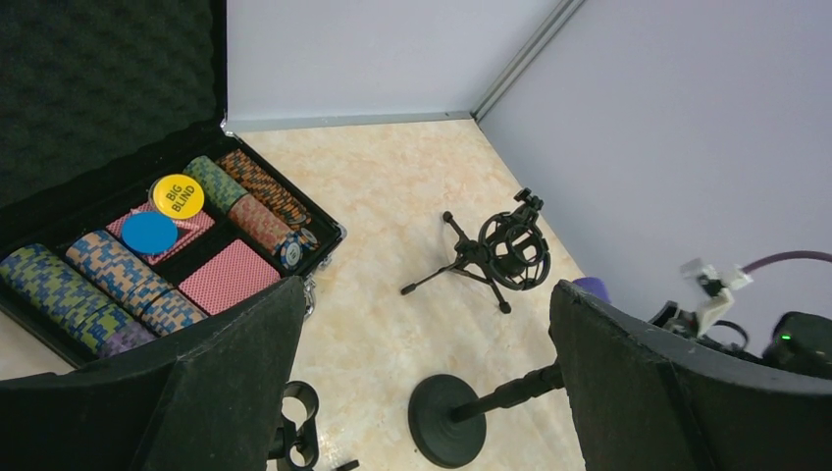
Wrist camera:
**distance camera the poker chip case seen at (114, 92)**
16 inches

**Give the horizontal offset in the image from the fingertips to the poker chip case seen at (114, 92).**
12 inches left

